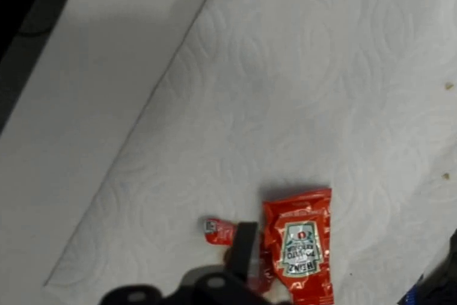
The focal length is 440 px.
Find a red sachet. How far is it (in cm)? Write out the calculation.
Location: (297, 231)
Edges: (267, 249), (329, 247)
Size in pixels = √((329 − 267)² + (249 − 247)²) = 62 px
True size ≈ 3.5 cm
Distance = focal length × true size / size in pixels = 440 × 3.5 / 62 = 24.8 cm
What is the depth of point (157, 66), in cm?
22.5
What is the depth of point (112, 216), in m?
0.244
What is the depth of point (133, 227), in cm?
24.7
